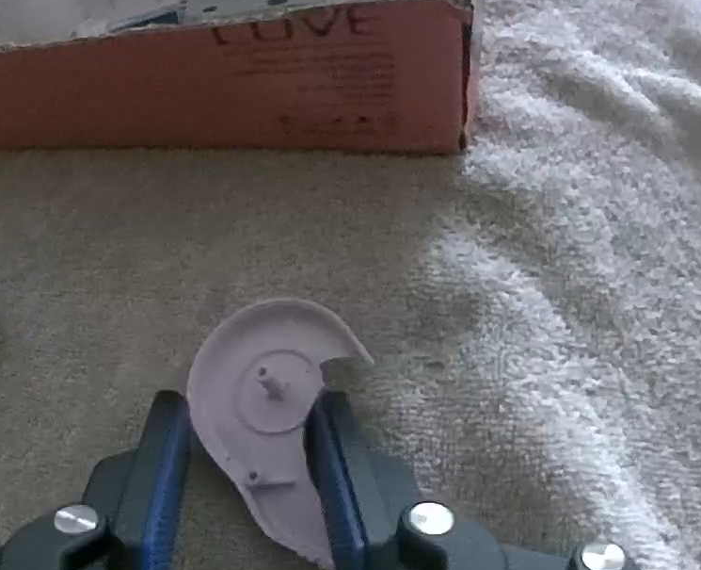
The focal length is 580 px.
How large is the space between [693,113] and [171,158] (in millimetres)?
174

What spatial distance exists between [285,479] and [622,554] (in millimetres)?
72

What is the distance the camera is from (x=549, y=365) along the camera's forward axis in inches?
4.99

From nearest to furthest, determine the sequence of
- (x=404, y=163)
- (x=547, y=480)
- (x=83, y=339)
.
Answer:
1. (x=547, y=480)
2. (x=83, y=339)
3. (x=404, y=163)

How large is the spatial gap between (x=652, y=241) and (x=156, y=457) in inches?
5.21

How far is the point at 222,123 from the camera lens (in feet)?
0.54

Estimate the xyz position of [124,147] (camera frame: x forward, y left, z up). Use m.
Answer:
(0.180, 0.075, 0.047)

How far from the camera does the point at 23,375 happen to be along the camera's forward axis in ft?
0.45

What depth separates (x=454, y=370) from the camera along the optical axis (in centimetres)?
13.0

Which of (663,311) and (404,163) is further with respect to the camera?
(404,163)

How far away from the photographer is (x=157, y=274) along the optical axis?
15.2 cm

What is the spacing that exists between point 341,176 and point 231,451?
83mm

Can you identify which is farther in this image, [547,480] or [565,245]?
[565,245]

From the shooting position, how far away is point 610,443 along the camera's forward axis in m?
0.11

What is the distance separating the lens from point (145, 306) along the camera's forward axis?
14.7cm

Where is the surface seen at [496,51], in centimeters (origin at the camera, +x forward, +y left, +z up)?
(19.0, -5.5, 8.2)

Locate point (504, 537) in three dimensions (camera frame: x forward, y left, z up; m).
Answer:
(0.109, -0.034, -0.052)

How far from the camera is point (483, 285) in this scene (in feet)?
0.46

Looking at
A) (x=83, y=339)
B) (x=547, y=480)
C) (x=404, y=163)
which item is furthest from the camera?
(x=404, y=163)

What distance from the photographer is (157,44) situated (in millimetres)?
139

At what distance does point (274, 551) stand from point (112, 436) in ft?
0.16

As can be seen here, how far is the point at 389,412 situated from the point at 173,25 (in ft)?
0.36

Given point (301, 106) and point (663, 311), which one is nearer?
point (663, 311)
